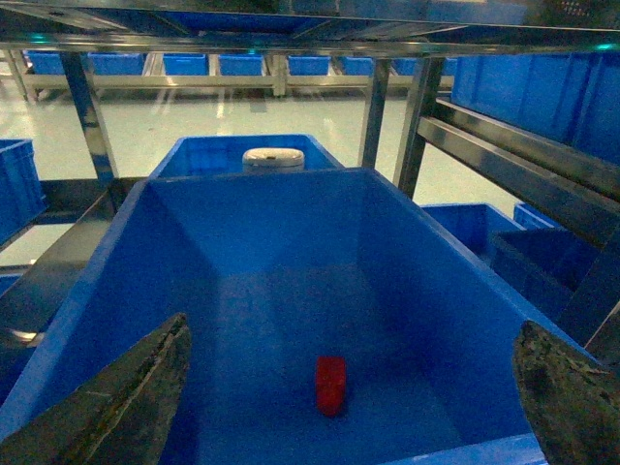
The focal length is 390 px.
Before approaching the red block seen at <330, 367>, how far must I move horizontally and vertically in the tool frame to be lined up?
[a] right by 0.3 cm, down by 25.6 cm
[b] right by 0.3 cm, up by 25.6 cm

[a] right by 0.3 cm, down by 25.6 cm

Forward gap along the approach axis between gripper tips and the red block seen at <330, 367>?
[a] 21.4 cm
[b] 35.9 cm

[a] 21.4 cm

